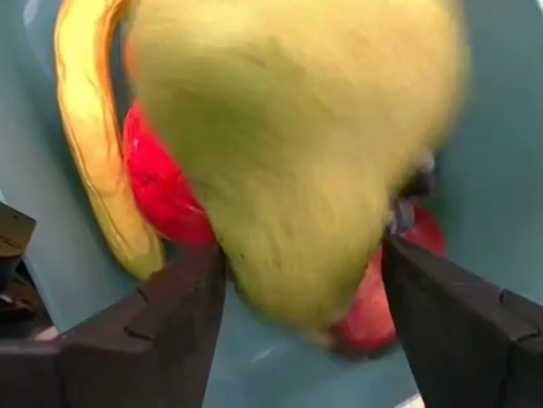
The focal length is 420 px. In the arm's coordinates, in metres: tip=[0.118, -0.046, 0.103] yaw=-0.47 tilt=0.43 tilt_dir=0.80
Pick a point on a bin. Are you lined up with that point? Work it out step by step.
Bin: at (539, 211)
Where the gripper would land: (307, 252)
Error right in the image ≈ 0.097 m
Error up in the image ≈ 0.010 m
Image right, in the arm's axes = (cos(yaw), sin(yaw)) = (cos(-0.47), sin(-0.47)) = (0.892, -0.453)
Image up, in the arm's axes = (-sin(yaw), cos(yaw)) = (0.453, 0.892)
Move = error right * image right + error up * image up = 0.097 * (0.892, -0.453) + 0.010 * (0.453, 0.892) = (0.091, -0.035) m
New position = tip + move = (0.118, -0.046) + (0.091, -0.035) = (0.209, -0.081) m
Length of the move = sqrt(0.091^2 + (-0.035)^2) = 0.097 m
Lined up (within 0.02 m)? 0.097 >= 0.02, so no
